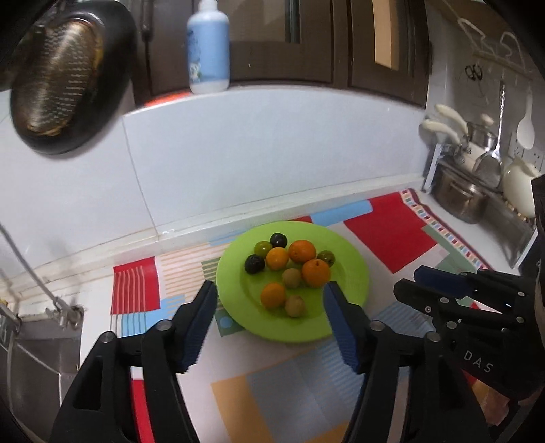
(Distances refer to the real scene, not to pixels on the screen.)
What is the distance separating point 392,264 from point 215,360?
31.0cm

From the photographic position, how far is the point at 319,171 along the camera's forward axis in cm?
37.1

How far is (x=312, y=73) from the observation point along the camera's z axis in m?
0.307

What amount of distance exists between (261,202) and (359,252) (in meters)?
0.194

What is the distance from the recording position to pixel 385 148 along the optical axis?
39.6 cm

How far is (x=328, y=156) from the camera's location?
35.8 cm

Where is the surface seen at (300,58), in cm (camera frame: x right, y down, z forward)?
(5.6, -31.4, 28.2)

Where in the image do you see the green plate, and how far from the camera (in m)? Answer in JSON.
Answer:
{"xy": [351, 279], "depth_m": 0.281}

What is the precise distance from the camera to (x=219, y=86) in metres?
0.234

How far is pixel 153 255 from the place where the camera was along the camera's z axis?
31.6cm

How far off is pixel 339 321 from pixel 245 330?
184 mm

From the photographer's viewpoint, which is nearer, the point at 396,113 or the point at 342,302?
the point at 342,302

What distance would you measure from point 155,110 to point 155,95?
71 mm

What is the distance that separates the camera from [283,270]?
0.310 metres

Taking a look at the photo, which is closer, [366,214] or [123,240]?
[123,240]

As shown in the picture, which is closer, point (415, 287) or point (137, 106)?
point (415, 287)

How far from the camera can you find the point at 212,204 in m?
0.329

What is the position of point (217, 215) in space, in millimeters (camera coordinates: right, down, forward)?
(-88, -27, 343)

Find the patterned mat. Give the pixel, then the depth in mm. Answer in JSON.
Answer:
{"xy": [385, 232], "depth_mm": 377}
